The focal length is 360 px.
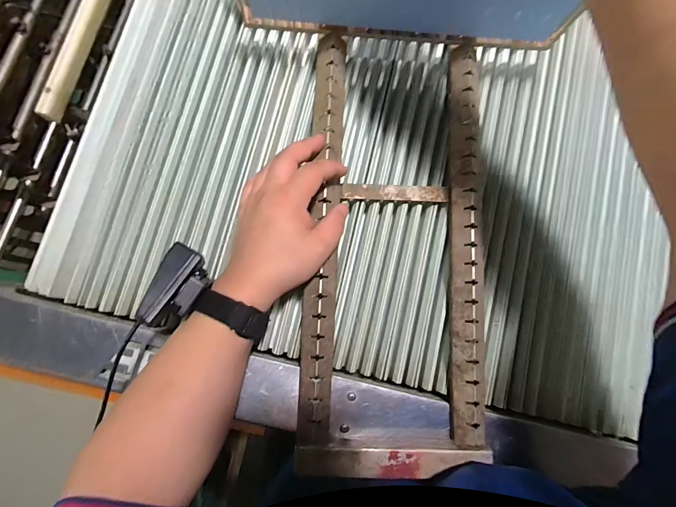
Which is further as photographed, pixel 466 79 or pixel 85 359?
pixel 466 79

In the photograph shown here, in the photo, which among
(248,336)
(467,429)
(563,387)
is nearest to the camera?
(248,336)

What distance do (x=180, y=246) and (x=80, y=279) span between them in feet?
0.44

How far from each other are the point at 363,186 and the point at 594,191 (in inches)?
10.46

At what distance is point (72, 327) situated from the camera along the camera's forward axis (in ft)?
1.11

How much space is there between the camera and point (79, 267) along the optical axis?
0.35m

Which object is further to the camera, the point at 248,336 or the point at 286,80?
the point at 286,80

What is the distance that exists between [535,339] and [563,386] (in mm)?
55

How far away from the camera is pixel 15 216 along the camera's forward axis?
507 millimetres

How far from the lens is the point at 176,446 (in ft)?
0.87

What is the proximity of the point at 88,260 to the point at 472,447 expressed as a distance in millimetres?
411

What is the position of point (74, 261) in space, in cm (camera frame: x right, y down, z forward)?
(-26.2, 0.8, 35.6)

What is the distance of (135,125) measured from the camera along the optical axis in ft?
1.25

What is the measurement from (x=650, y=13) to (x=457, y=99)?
0.719ft

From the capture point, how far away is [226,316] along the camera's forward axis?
0.29 m

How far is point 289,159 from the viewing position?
335 mm

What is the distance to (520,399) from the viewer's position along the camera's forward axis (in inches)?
14.51

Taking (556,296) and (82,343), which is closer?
(82,343)

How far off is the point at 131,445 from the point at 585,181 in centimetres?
50.8

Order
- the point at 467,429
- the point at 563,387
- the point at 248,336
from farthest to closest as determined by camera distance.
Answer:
the point at 563,387, the point at 467,429, the point at 248,336

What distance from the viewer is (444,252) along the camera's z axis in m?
0.39

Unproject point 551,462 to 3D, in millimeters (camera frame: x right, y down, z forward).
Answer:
(257, 252, 430)

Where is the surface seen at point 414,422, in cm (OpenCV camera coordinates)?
(7.4, 16.4, 34.7)
